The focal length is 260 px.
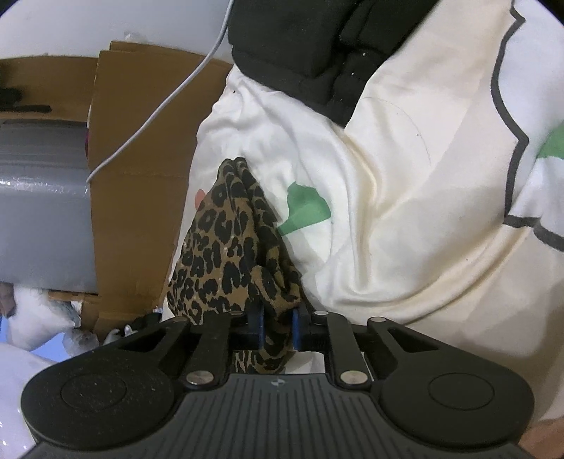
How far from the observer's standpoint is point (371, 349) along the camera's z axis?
0.08m

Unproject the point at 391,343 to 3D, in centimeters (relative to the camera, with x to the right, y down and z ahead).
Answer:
(3.4, 3.0, 6.9)

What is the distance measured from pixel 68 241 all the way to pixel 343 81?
0.76 metres

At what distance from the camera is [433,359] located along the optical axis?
0.06 metres

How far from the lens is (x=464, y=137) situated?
7.9 cm

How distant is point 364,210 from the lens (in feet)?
0.40

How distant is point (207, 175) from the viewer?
34.2 centimetres

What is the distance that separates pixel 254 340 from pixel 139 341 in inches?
1.59

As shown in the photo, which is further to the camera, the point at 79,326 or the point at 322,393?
the point at 79,326

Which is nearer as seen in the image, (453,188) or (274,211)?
(453,188)

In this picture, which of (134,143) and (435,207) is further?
(134,143)

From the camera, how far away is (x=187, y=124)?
37.9 centimetres

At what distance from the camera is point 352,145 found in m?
0.13

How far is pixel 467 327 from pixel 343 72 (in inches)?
5.77

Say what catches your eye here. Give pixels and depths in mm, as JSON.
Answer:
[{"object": "black garment", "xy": [317, 46], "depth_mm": 123}, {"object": "sheet", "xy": [405, 230], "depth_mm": 102}]

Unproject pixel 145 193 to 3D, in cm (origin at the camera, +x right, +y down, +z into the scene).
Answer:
(-26.2, -9.2, 46.4)

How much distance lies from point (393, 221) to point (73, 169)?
68.2 cm

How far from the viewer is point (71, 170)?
0.47 meters
